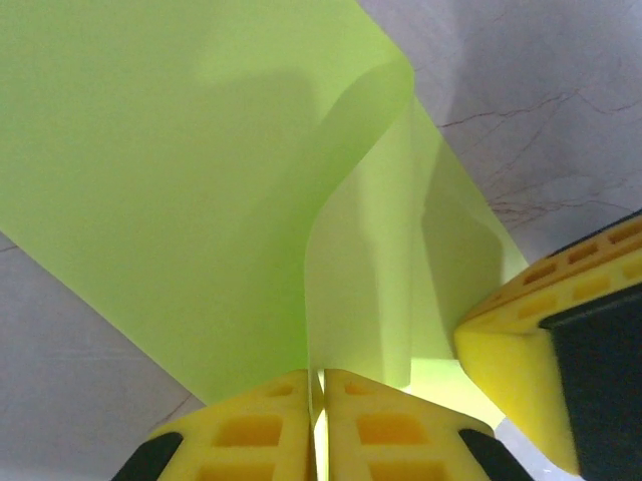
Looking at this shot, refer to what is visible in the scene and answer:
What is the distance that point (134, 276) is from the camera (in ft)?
0.287

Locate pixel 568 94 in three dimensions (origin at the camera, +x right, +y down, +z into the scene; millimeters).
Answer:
(83, -49, 129)

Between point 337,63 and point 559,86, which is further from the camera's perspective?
point 559,86

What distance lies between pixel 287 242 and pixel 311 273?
0.034ft

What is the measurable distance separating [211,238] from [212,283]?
1.1cm

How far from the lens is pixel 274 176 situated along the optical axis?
9.7 cm

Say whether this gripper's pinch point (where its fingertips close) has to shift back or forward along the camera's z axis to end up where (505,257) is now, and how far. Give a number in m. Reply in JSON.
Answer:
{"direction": "forward", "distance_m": 0.031}

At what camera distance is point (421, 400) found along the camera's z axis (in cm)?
7.3

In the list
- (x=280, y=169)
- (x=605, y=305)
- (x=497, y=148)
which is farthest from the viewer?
(x=497, y=148)

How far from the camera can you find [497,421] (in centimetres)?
12.8

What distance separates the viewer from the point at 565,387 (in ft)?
0.267

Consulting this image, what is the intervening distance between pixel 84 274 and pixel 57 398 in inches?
1.08

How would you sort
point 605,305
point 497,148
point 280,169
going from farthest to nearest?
point 497,148
point 280,169
point 605,305

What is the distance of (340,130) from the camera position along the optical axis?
0.334 ft

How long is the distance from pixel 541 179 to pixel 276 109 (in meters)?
0.090

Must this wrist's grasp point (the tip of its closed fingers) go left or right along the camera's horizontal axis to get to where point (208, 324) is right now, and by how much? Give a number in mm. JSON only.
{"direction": "left", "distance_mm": 26}

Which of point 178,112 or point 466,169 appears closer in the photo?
point 178,112

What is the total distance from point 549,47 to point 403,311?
96 millimetres

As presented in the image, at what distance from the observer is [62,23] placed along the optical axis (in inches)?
3.11

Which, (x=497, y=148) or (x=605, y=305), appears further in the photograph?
(x=497, y=148)

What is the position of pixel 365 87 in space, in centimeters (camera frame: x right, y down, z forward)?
(1.3, -4.1, 10.3)

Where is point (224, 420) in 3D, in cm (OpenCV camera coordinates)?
(-1.6, 3.1, 6.8)

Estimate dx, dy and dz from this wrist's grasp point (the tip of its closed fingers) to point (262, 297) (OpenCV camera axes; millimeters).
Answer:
(-14, -21, 5)

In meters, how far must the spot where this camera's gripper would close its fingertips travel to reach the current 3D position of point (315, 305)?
0.021

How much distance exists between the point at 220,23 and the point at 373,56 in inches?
1.56

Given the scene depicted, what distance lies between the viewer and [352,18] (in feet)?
0.329

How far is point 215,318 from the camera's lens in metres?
0.094
